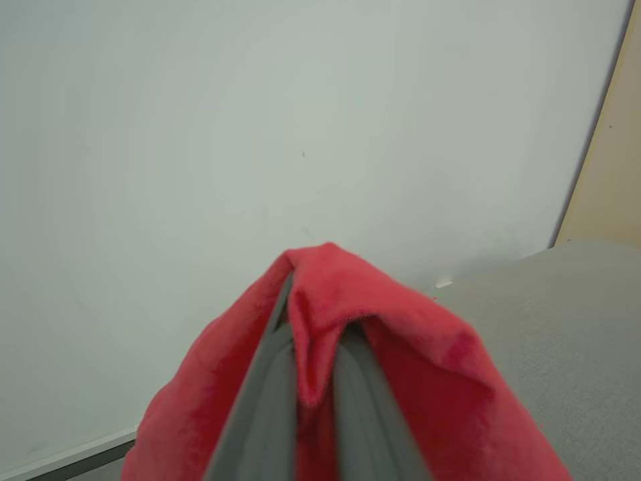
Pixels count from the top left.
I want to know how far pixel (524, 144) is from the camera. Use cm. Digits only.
111.5
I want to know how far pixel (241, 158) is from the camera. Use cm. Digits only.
59.0
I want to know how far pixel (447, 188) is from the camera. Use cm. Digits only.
96.9
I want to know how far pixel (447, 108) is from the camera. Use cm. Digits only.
85.4
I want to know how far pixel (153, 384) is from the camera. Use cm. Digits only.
62.8
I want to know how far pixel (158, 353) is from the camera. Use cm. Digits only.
61.4
